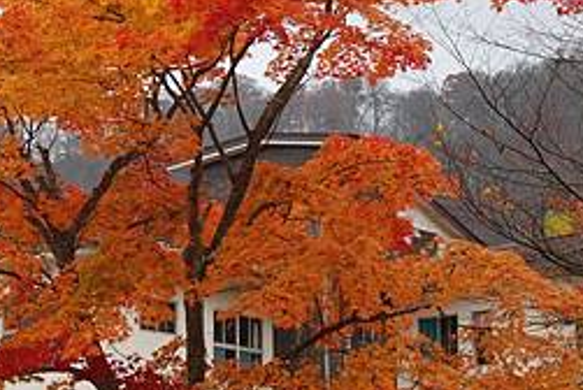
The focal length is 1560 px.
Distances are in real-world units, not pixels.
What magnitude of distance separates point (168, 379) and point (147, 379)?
3.11ft

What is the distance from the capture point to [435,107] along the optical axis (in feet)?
49.1

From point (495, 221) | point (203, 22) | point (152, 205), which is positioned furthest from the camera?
point (152, 205)

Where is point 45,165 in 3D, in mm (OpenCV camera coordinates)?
(-3059, -358, 19247)

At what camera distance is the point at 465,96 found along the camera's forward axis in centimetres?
1347

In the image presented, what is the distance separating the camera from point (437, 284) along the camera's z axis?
61.5 feet

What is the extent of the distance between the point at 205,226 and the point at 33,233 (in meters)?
2.35

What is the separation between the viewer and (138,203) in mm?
19342

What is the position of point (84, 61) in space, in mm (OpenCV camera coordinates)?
(-2192, -1414, 16393)

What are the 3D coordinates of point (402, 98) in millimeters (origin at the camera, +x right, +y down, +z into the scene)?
(2212, -1917, 31001)

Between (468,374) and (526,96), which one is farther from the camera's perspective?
(468,374)

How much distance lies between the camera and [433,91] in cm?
1488

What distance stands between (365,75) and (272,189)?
1781 mm

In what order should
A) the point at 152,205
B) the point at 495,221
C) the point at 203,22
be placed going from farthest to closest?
the point at 152,205 → the point at 203,22 → the point at 495,221

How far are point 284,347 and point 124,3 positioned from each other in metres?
16.2

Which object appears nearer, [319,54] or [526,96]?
[526,96]

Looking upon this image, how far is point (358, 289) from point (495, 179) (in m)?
7.38

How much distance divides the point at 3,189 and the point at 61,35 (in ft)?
8.80

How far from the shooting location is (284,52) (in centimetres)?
1859

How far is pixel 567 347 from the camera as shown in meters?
18.5

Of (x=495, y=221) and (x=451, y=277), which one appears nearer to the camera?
(x=495, y=221)

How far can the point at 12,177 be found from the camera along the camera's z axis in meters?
18.2

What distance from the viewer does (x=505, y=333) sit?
60.9ft
